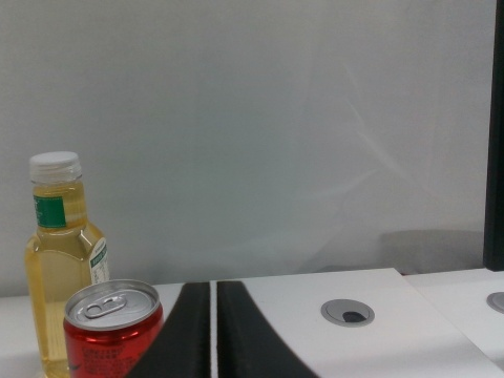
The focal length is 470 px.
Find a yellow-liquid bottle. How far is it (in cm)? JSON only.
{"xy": [65, 253], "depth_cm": 39.4}
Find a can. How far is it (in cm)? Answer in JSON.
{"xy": [113, 309], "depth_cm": 26.4}
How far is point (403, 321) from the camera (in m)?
0.516
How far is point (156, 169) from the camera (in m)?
0.594
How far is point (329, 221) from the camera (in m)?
0.657
